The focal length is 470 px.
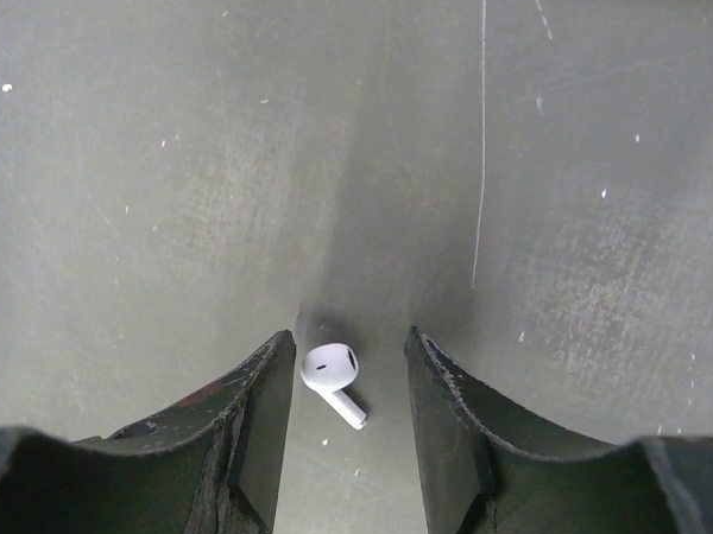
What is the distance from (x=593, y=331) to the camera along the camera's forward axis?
0.138 metres

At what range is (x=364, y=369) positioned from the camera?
0.157 metres

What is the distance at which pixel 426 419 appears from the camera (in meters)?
0.110

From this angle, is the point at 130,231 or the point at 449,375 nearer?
the point at 449,375

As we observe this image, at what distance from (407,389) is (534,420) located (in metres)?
0.077

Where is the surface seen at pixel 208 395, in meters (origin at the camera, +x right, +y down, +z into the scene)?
(-0.029, 0.026, 0.092)

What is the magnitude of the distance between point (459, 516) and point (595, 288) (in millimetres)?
88

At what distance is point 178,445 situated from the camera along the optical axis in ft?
0.205

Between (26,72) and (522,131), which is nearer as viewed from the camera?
(522,131)

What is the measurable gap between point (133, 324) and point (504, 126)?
14.6 cm

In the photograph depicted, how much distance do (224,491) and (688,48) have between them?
0.148 metres

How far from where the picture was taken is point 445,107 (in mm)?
135

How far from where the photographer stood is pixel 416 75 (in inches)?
5.33

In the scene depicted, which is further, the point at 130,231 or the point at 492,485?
the point at 130,231

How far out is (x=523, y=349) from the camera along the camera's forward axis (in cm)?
14.4

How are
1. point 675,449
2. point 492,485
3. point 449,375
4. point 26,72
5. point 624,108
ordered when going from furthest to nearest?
point 26,72 > point 624,108 > point 449,375 > point 492,485 > point 675,449

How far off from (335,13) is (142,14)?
0.064 metres

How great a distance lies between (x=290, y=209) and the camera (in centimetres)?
15.2

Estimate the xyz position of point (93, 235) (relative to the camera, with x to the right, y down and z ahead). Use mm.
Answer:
(-96, -11, 170)

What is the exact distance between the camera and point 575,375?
5.57 inches

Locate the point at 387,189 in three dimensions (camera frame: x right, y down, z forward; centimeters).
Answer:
(1.0, -2.4, 14.4)

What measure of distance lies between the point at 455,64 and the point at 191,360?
134mm

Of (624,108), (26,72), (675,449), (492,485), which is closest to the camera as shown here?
(675,449)
